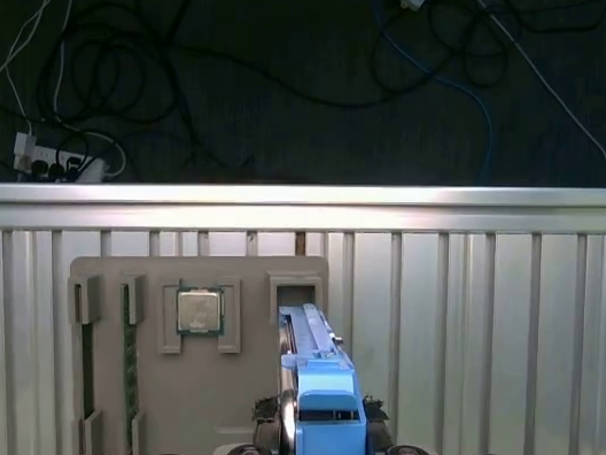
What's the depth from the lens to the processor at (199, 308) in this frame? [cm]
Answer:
approx. 34.6 cm
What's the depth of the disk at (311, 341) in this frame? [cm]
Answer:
approx. 18.5 cm
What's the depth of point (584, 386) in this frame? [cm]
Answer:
approx. 38.5 cm
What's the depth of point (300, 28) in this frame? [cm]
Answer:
approx. 117.7 cm
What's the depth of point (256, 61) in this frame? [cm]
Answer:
approx. 117.2 cm
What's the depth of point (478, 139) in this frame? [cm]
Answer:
approx. 121.2 cm
